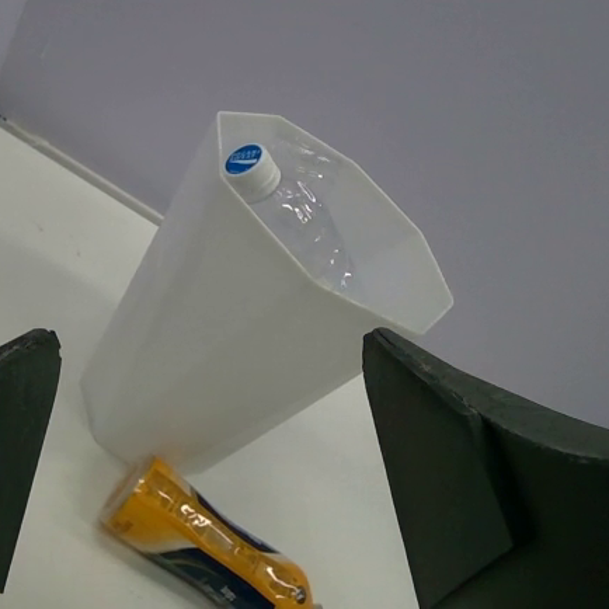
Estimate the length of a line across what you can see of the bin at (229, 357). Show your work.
True size ~ 30.9 cm
Opposite edges: (192, 473), (357, 167)
Size in pixels = sqrt((357 - 192)**2 + (473 - 167)**2) = 348 px
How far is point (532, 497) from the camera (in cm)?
6.9
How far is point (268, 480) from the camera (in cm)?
57.2
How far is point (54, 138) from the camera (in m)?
0.750
